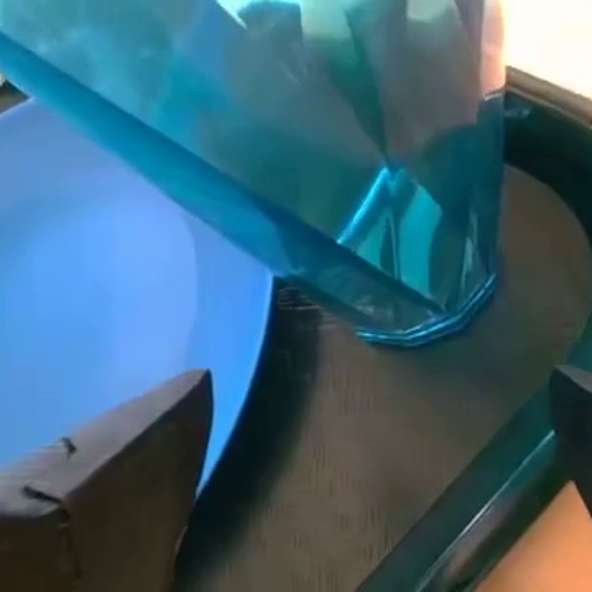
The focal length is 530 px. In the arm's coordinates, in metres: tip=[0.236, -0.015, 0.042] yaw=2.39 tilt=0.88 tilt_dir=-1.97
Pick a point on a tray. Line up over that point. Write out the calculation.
Tray: at (387, 477)
Spot straight below the gripper: (445, 439)
Gap right in the image ≈ -0.018 m
Gap up in the image ≈ -0.010 m
Image right, in the arm's axes = (cos(yaw), sin(yaw)) = (cos(2.39), sin(2.39)) = (-0.731, 0.683)
Image up, in the arm's axes = (-sin(yaw), cos(yaw)) = (-0.683, -0.731)
Move = gap right · image right + gap up · image up = -0.018 · (-0.731, 0.683) + (-0.010) · (-0.683, -0.731) = (0.020, -0.005) m
Target = tip + move = (0.236, -0.015) + (0.020, -0.005) = (0.256, -0.020) m
Distance to move = √(0.020² + (-0.005)²) = 0.021 m
Lined up to begin with (within 0.02 m)? 0.021 ≥ 0.02, so no
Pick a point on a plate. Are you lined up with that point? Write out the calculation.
Plate: at (37, 290)
Spot straight below the gripper: (445, 439)
Gap right in the image ≈ -0.179 m
Gap up in the image ≈ 0.077 m
Image right, in the arm's axes = (cos(yaw), sin(yaw)) = (cos(2.39), sin(2.39)) = (-0.731, 0.683)
Image up, in the arm's axes = (-sin(yaw), cos(yaw)) = (-0.683, -0.731)
Move = gap right · image right + gap up · image up = -0.179 · (-0.731, 0.683) + 0.077 · (-0.683, -0.731) = (0.078, -0.179) m
Target = tip + move = (0.236, -0.015) + (0.078, -0.179) = (0.314, -0.194) m
Distance to move = √(0.078² + (-0.179)²) = 0.195 m
Lined up (within 0.02 m)? 0.195 ≥ 0.02, so no
